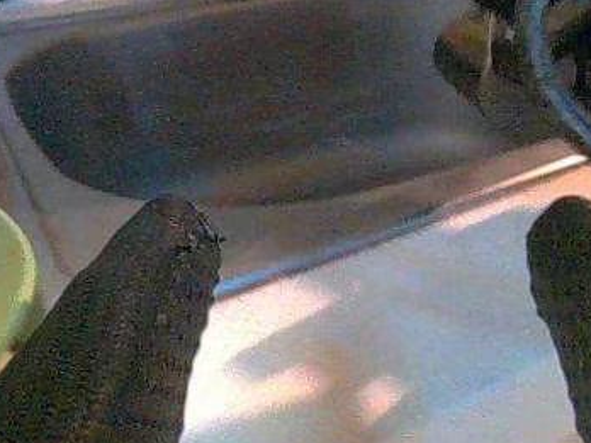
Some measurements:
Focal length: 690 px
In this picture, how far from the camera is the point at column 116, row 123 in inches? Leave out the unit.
20.8
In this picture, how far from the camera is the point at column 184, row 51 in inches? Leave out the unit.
21.7
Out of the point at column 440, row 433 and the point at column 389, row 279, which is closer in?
point at column 440, row 433
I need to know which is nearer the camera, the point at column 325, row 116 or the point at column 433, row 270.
point at column 433, row 270
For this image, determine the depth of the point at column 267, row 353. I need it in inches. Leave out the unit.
7.4
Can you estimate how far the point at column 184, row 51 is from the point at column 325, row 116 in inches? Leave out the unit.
5.8
